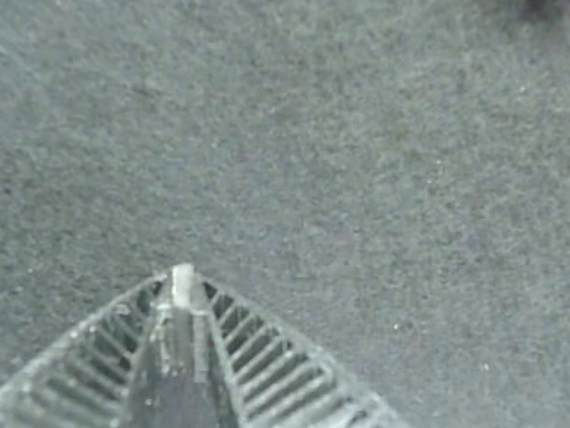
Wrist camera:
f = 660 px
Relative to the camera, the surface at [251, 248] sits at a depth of 123 mm.
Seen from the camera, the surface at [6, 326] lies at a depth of 119 mm.
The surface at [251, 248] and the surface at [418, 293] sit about 33 mm from each other.
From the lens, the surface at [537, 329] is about 130 mm away.
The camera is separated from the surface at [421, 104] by 124 mm.
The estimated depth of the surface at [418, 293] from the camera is 126 mm.
